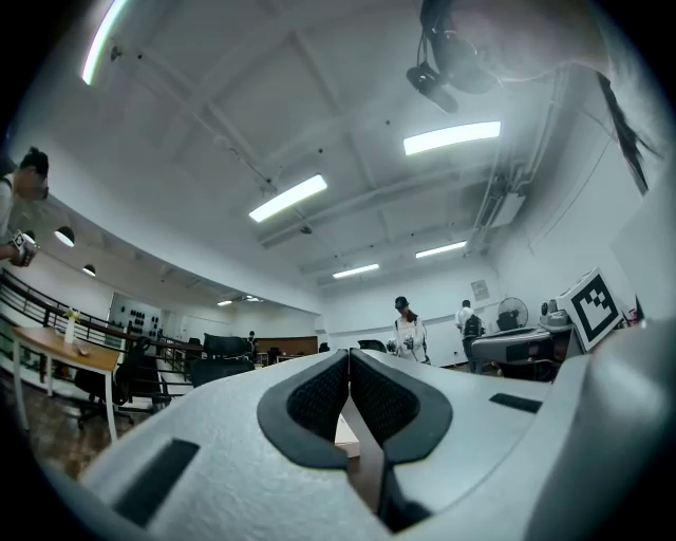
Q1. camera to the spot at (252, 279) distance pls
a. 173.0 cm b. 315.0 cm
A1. b

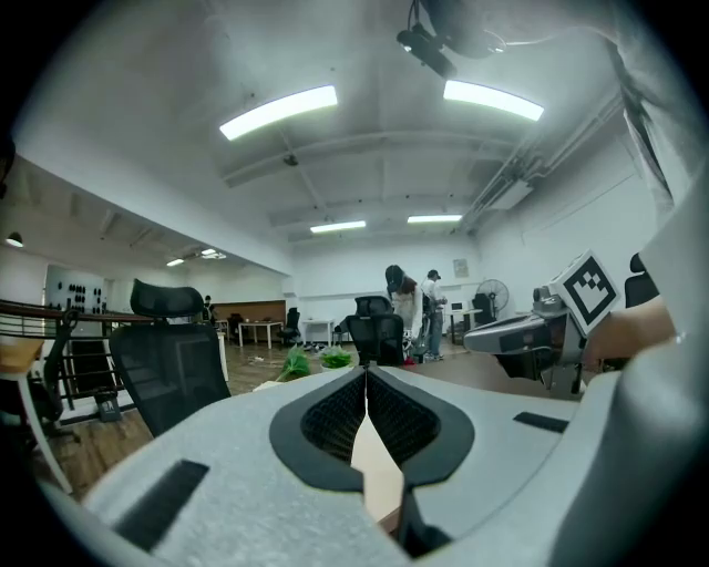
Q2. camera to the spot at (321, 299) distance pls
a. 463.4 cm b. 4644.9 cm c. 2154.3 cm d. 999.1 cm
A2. a

